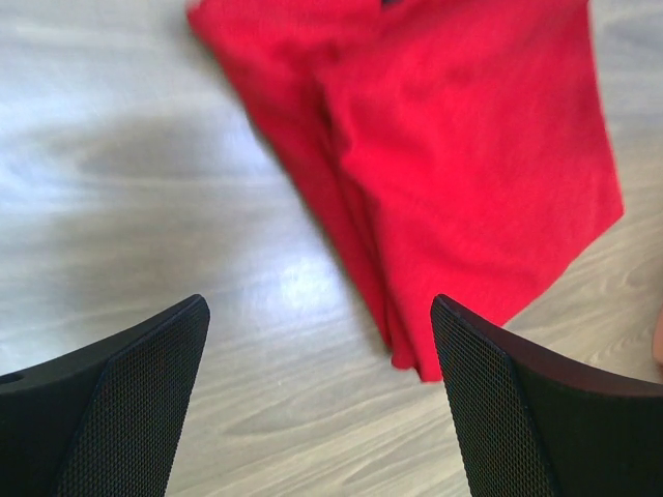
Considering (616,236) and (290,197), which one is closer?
(290,197)

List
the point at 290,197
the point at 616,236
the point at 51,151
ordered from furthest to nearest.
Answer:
the point at 616,236 > the point at 290,197 > the point at 51,151

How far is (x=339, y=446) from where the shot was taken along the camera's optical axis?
25.6 cm

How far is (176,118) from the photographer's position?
176 millimetres

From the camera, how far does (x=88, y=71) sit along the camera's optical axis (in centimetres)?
15.8

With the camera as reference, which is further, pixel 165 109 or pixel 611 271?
pixel 611 271

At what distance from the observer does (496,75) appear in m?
0.21

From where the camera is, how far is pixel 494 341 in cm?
9.7

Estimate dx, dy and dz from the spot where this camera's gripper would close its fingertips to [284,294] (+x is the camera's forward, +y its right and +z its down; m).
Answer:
(0.068, -0.020, 0.003)

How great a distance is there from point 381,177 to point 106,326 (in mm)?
141

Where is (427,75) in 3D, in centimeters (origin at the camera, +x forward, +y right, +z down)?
(18.3, 4.2, -8.1)

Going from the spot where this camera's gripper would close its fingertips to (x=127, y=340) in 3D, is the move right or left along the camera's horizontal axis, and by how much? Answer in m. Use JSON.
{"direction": "left", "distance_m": 0.045}

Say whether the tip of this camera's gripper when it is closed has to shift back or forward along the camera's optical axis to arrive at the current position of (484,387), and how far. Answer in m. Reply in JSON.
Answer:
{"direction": "back", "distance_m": 0.052}

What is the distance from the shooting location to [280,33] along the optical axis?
0.559 feet

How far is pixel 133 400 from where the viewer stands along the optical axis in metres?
0.10

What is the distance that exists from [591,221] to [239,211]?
236 millimetres

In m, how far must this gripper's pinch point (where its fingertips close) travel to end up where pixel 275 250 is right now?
0.07

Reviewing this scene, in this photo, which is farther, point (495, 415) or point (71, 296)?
point (71, 296)

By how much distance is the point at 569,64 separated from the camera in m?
0.24

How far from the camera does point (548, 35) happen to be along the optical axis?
22.6 cm

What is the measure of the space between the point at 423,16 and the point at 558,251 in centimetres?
16.9

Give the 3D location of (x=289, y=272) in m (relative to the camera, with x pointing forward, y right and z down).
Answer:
(0.216, -0.024, 0.010)

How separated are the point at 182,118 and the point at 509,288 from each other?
0.21 metres

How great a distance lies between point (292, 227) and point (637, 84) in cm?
31.6

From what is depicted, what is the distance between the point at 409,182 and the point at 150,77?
4.85 inches

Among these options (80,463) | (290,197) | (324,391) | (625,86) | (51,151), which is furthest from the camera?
(625,86)

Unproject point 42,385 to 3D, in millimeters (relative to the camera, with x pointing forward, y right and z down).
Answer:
(70, -51, 23)
